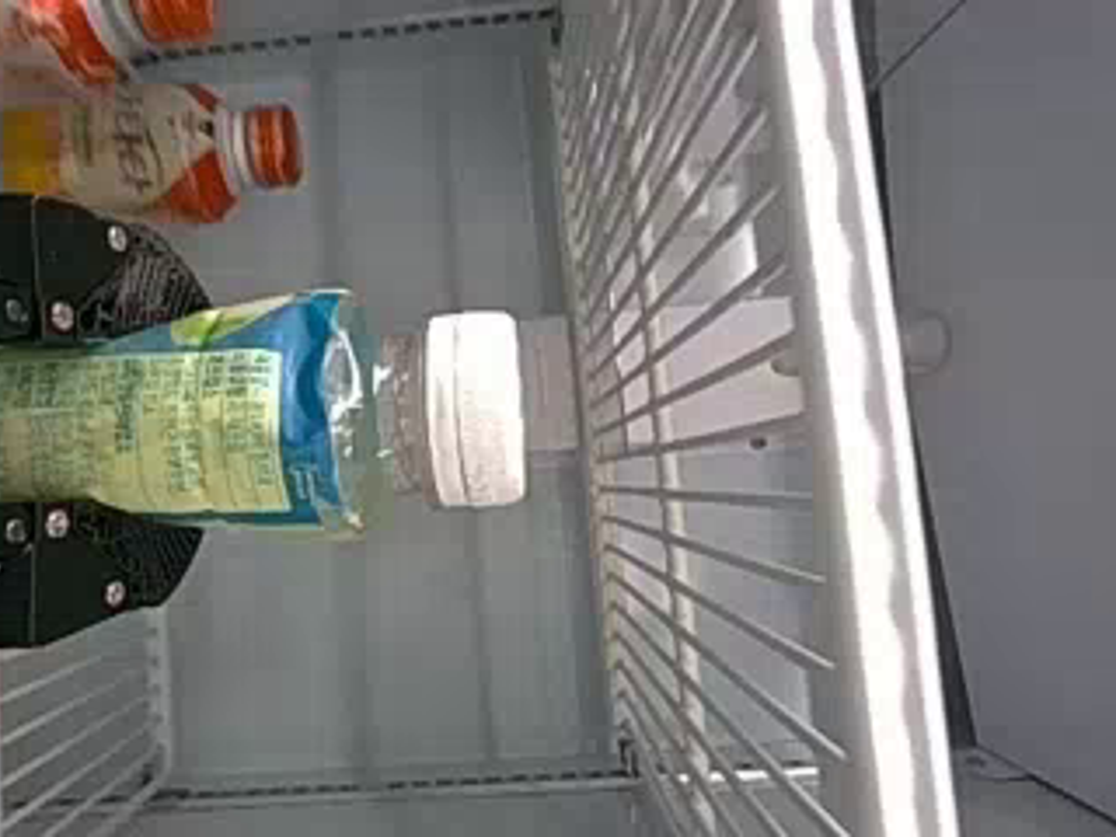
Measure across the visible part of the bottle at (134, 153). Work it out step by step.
True size ≈ 13.1 cm
Edge pixels: (1, 153), (301, 153)
Size in the image = 301 − 1 = 300 px
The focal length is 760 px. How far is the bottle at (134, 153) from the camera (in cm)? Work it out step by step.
Depth = focal length × true size ÷ size in the image = 760 × 13.1 ÷ 300 = 33.2 cm
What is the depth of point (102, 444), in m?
0.141
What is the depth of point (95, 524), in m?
0.140
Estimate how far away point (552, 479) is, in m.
0.484
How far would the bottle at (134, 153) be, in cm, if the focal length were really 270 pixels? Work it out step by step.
Depth = focal length × true size ÷ size in the image = 270 × 13.1 ÷ 300 = 11.8 cm
